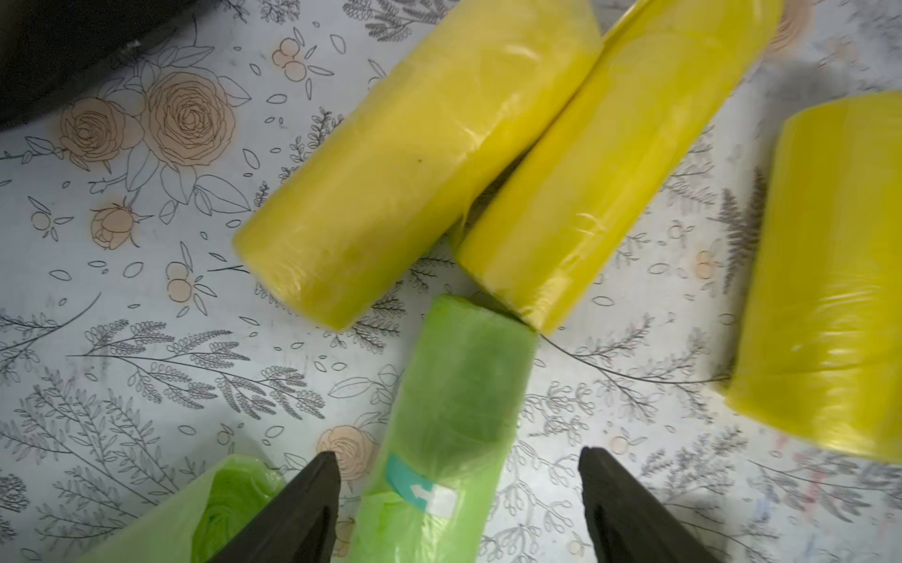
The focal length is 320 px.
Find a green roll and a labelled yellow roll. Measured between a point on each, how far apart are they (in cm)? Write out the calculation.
Green roll: pixel (424, 509), depth ≈ 10.8 cm
Labelled yellow roll: pixel (681, 49), depth ≈ 10.8 cm
Gap across the image ≈ 17.1 cm
Depth gap = 10.8 − 10.8 = 0.0 cm
Total distance = √(gap across the image² + depth gap²) = √(17.1² + 0.0²) = 17.1 cm
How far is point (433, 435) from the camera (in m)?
0.109
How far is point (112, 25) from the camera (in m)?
0.122
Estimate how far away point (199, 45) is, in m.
0.140
